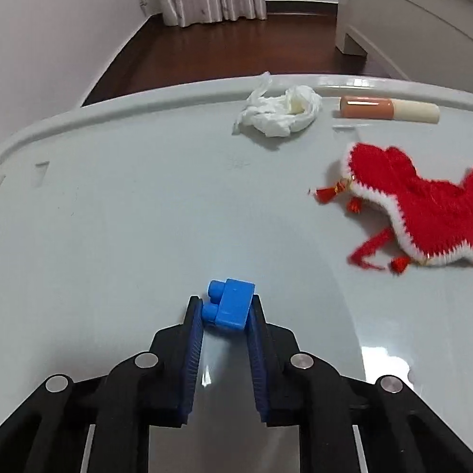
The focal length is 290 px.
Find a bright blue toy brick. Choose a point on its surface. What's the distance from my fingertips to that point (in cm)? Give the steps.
Where the fingertips would meet: at (224, 312), depth ≈ 13.1 cm
Bright blue toy brick: at (228, 303), depth ≈ 11.2 cm
Forward = object depth - fingertip depth = 11.2 - 13.1 = -1.9 cm
Right of the fingertips ≈ 0.1 cm
Down from the fingertips ≈ -0.9 cm
Straight-line distance = √(forward² + right² + down²) = √((-1.9)² + 0.1² + (-0.9)²) = 2.1 cm
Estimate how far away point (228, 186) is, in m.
0.159
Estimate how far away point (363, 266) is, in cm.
12.6
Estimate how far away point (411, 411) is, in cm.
5.4
